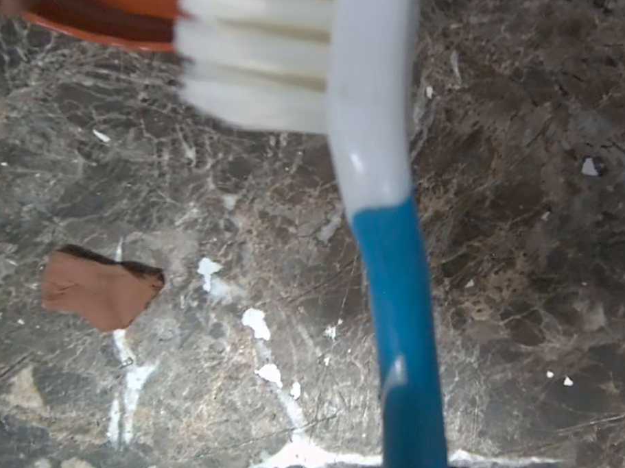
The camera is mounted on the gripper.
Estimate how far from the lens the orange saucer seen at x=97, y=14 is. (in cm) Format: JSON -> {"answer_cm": 17.0}
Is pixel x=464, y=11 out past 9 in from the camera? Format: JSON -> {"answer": false}
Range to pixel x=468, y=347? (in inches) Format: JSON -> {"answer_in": 6.7}
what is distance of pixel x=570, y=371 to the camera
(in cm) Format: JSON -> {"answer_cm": 16.5}
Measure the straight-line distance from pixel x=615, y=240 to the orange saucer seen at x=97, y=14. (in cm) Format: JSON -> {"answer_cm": 19.8}
